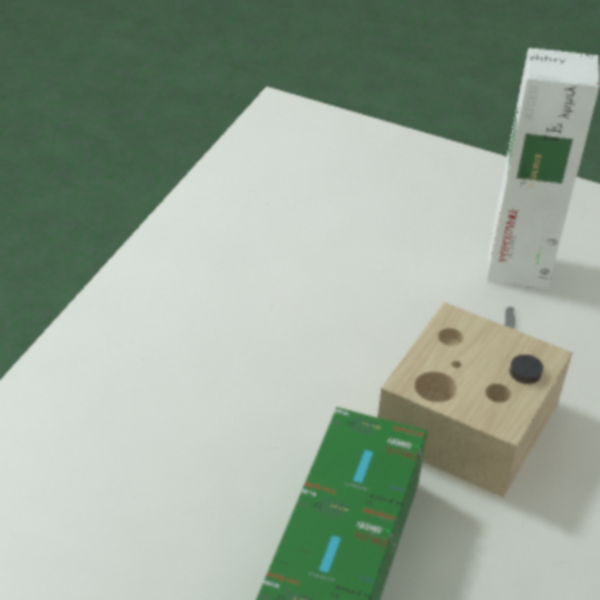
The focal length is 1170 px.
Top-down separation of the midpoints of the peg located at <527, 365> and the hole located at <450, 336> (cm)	5.7 centimeters
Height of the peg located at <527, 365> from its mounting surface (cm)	0.7 centimeters
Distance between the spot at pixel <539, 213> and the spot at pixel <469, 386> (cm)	17.1 centimeters
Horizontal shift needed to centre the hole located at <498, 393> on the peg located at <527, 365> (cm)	2.8 centimeters
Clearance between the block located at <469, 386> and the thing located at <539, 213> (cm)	9.3 centimeters
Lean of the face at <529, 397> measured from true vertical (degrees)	90°
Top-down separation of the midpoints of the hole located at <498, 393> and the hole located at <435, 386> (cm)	4.1 centimeters
